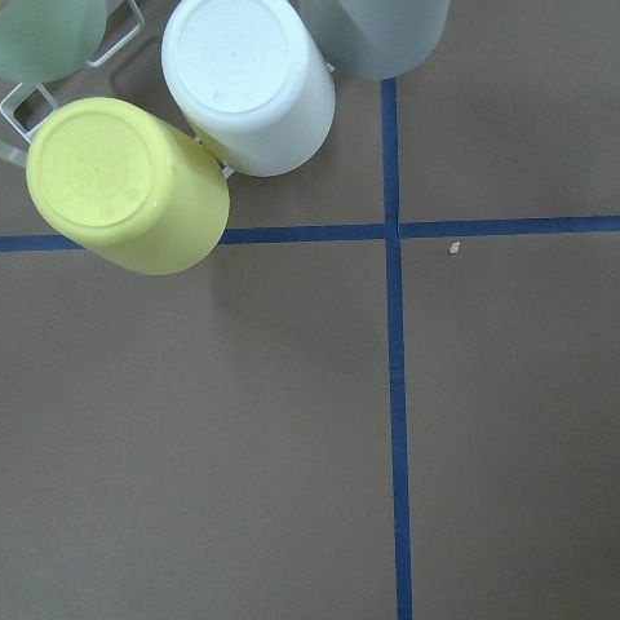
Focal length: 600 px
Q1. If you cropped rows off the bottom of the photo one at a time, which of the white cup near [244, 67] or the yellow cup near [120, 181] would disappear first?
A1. the yellow cup

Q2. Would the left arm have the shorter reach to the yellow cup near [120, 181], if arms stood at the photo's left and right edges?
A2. yes

